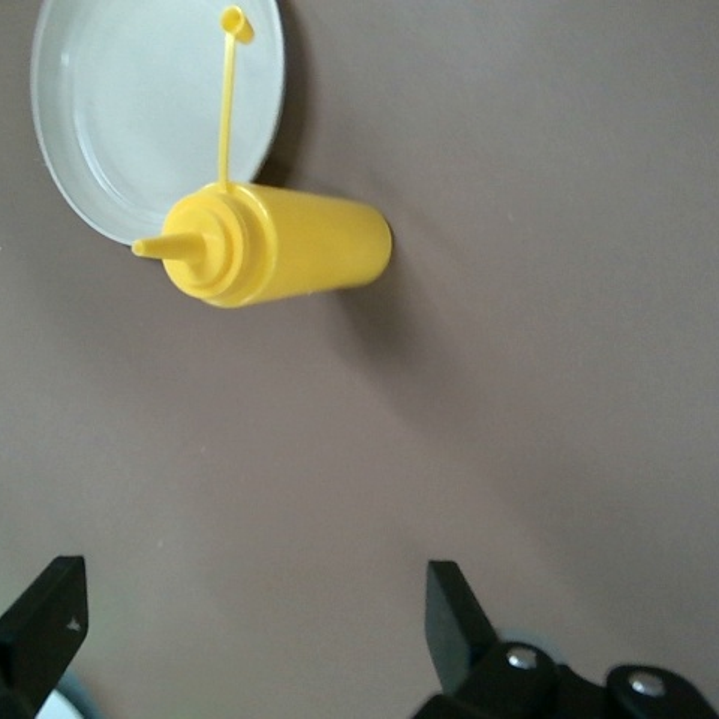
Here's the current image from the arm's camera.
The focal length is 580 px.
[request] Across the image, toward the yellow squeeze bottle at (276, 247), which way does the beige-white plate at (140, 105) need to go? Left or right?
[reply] right
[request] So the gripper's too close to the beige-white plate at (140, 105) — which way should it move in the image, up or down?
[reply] down
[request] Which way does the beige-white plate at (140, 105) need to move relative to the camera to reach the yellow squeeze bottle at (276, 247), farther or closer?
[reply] closer
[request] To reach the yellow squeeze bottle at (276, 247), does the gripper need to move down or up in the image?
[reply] up
